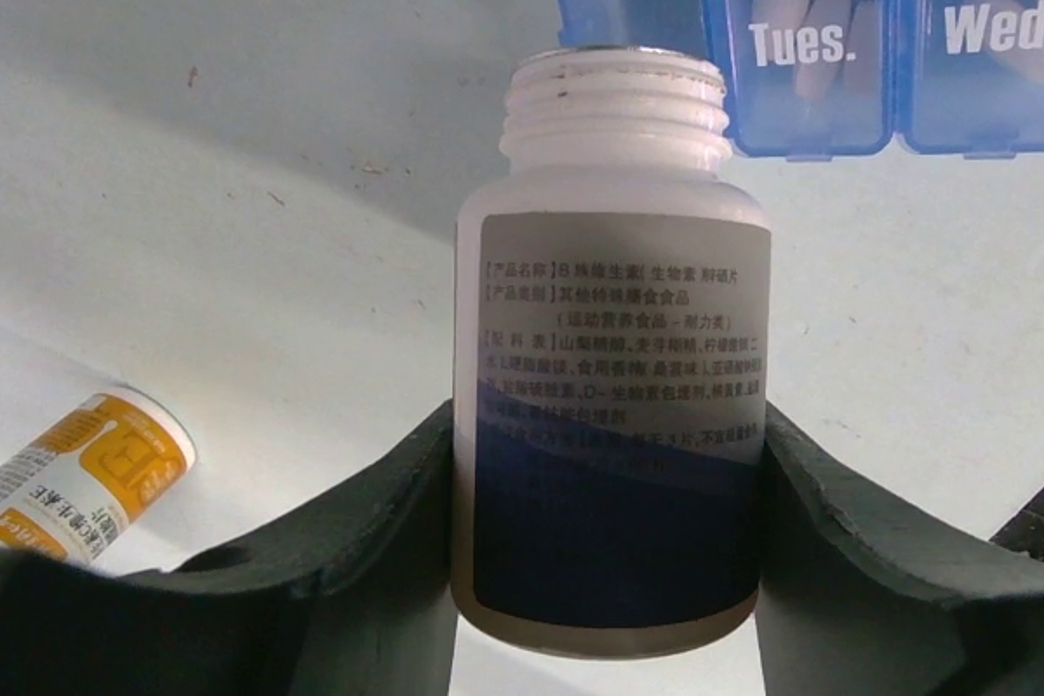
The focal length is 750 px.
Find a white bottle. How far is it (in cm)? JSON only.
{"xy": [611, 242], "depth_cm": 9.8}
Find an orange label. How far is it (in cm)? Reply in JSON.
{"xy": [134, 460], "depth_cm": 30.1}
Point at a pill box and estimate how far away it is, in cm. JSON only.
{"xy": [893, 20], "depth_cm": 11.3}
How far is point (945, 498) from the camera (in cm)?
19.6
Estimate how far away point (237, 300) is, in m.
0.251
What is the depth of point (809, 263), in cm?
16.7
